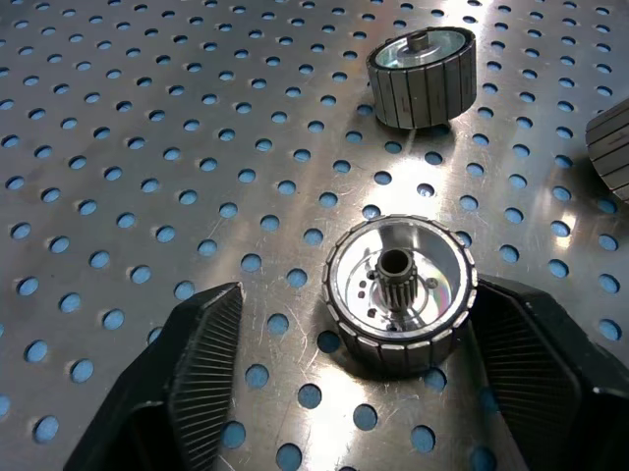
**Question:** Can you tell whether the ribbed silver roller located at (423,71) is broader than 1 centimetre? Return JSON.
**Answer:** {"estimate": true}

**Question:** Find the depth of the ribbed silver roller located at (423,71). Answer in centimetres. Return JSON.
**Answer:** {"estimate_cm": 12.4}

